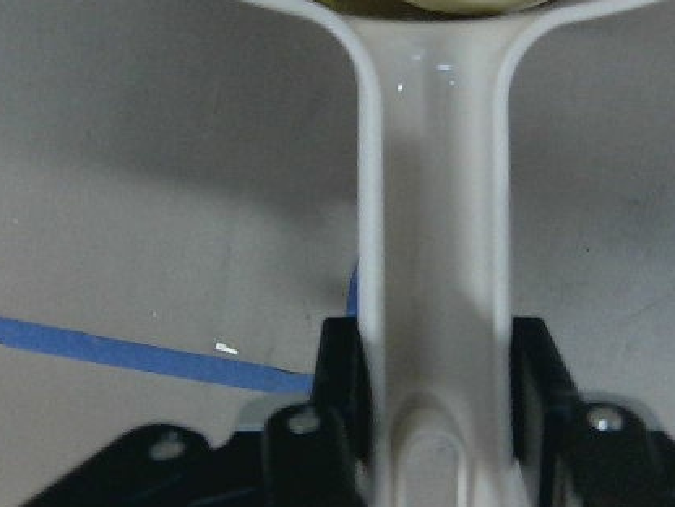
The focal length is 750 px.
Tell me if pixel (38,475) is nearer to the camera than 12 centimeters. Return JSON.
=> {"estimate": false}
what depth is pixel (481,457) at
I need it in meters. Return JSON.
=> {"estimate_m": 0.145}
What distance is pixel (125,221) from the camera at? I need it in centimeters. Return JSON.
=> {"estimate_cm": 26.1}
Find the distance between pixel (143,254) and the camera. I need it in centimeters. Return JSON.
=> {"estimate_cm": 26.3}
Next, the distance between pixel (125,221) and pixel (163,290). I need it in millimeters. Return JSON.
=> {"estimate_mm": 27}
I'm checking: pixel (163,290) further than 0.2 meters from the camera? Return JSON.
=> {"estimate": true}
